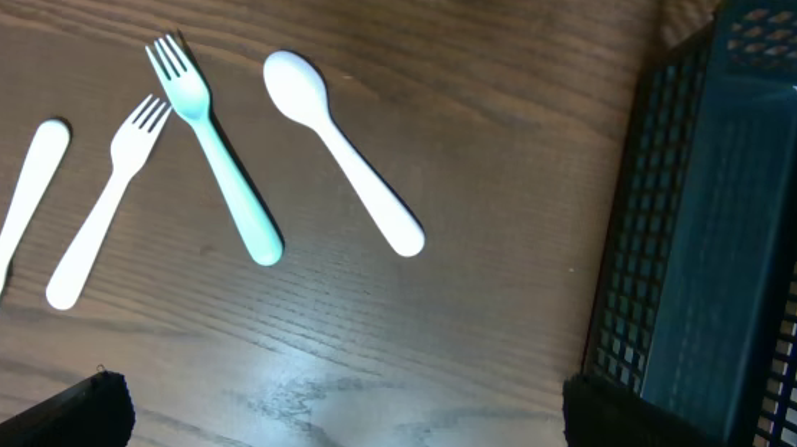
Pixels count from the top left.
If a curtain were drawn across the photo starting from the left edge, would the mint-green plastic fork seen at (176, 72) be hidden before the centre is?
yes
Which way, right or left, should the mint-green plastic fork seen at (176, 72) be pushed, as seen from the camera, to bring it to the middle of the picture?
right
